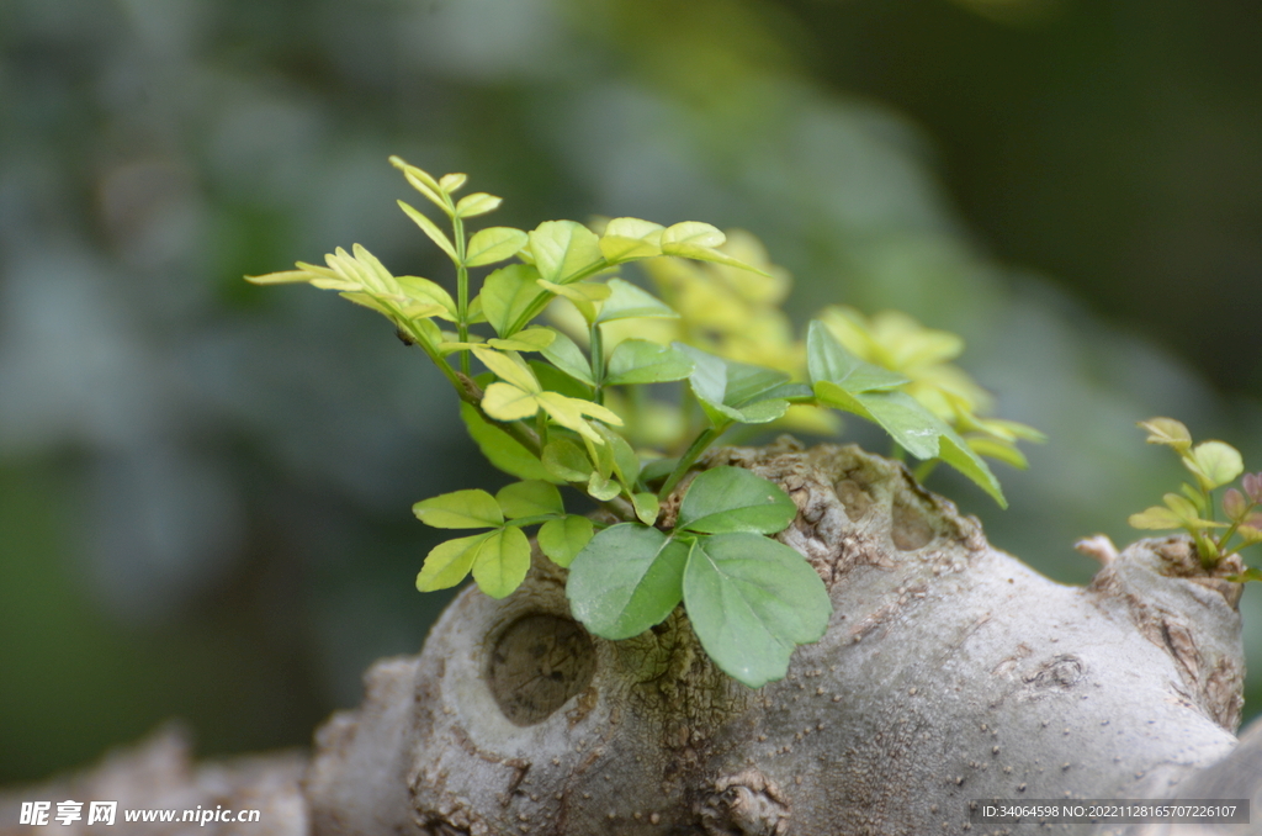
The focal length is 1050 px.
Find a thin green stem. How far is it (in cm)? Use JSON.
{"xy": [461, 289], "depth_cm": 15.7}
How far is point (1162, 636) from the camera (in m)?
0.169
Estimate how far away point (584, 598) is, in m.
0.145
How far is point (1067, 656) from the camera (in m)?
0.161
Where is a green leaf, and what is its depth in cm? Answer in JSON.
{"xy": [913, 430], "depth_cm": 15.6}
